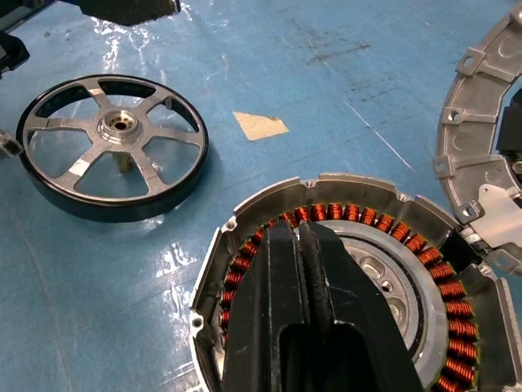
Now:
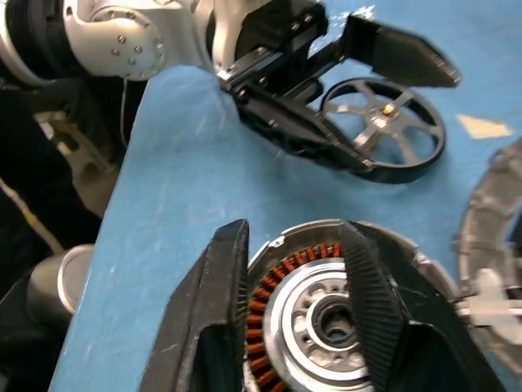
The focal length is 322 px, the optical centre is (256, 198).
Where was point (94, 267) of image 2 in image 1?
out of view
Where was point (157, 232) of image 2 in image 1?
out of view
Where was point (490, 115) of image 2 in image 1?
[268, 110]
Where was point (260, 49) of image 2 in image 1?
out of view
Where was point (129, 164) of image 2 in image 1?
out of view
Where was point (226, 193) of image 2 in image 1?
out of view
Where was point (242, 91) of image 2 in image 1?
out of view
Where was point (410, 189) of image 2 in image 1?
[169, 221]
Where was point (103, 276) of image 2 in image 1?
out of view
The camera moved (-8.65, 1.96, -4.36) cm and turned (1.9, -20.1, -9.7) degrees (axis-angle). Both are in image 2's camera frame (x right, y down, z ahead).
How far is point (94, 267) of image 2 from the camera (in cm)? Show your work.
Same point in image 1: out of view, so can't triangulate
Depth ≈ 21.6 cm
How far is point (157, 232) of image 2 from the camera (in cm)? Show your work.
Same point in image 1: out of view, so can't triangulate
Depth ≈ 22.5 cm
